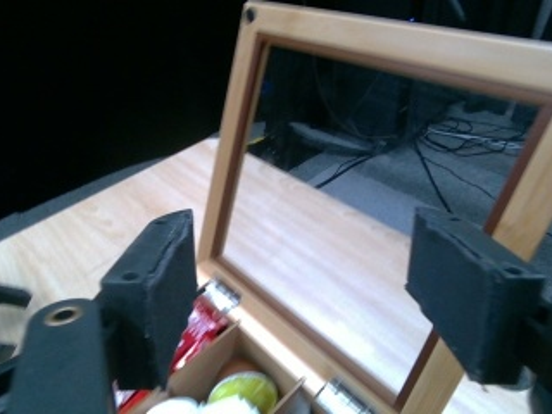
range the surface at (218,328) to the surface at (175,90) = 128 centimeters.
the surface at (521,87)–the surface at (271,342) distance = 23 centimeters.
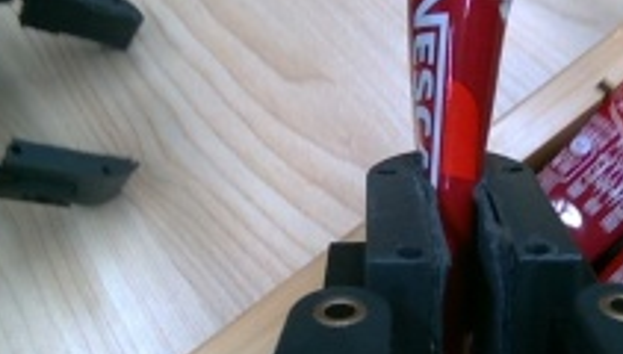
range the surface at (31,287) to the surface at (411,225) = 19 centimeters.
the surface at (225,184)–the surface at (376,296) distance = 17 centimeters.
